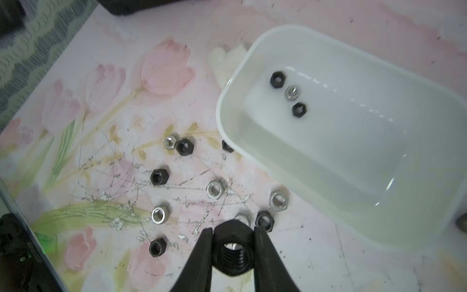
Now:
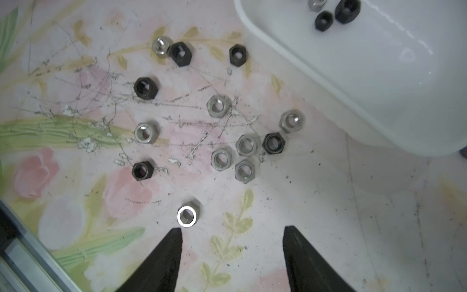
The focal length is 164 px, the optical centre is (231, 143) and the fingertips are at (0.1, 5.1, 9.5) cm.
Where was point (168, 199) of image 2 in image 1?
[178, 272]
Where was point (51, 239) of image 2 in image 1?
out of view
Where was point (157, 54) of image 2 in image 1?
[168, 148]
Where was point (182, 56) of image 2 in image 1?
[186, 148]
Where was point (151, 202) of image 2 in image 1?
[165, 275]
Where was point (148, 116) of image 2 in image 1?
[161, 198]
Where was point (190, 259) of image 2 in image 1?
out of view
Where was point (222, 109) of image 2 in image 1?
[218, 192]
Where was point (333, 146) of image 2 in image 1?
[321, 220]
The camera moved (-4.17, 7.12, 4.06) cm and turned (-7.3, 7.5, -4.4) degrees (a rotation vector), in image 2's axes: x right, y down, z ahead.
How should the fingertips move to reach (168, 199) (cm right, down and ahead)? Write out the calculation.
In image 1: (178, 272)
Lens distortion: small, but non-square pixels can throw off triangulation
Estimated depth ≈ 20.4 cm
Right of the camera ≈ -7.8 cm
Down from the camera ≈ 6.4 cm
From the fingertips = (right, down, depth) - fingertips = (-7.8, 6.4, 20.4) - (0.1, 5.1, 9.5) = (-7.9, 1.3, 10.9) cm
If I closed now, would that point be between the fingertips? no
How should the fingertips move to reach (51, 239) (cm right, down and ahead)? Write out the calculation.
In image 1: out of view, so can't triangulate
Estimated depth ≈ 20.6 cm
Right of the camera ≈ -22.6 cm
Down from the camera ≈ 11.3 cm
From the fingertips = (right, down, depth) - fingertips = (-22.6, 11.3, 20.6) - (0.1, 5.1, 9.5) = (-22.7, 6.2, 11.1) cm
If I closed now, would that point be between the fingertips? no
